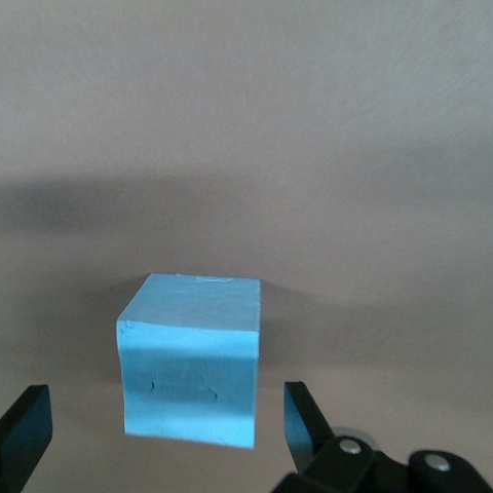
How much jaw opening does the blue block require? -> A gripper closing on the blue block needs an opening of about 5.5 cm.
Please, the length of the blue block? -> Along its longest axis, the blue block measures 7.9 cm.
